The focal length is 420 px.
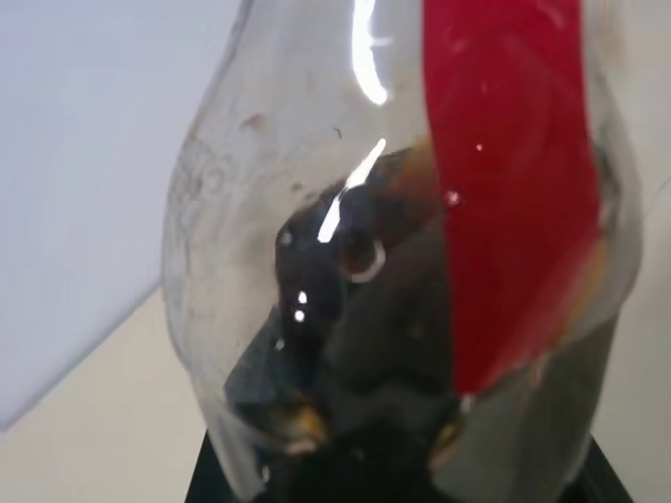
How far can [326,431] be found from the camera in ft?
0.20

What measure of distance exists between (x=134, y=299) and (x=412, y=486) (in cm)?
48.8

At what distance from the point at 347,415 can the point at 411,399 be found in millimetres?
10

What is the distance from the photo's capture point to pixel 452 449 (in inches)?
2.36

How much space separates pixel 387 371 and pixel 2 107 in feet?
1.48

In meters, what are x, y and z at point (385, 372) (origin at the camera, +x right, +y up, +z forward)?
(0.009, -0.020, 0.071)

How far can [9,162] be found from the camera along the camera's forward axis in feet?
1.24

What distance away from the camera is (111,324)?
47.1 cm

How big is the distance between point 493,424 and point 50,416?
1.724 ft

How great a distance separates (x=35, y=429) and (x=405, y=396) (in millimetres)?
532

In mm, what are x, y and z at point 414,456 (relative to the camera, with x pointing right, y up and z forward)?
(11, -28, 58)

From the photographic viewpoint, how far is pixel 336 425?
0.06 m

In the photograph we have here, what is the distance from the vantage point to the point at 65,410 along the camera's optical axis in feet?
1.43

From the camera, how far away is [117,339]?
1.566 ft

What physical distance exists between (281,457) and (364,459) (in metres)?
0.01

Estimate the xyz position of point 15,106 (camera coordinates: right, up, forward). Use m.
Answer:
(-0.290, 0.136, 0.370)

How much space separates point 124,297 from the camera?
0.47 m

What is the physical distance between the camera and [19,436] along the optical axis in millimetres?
449
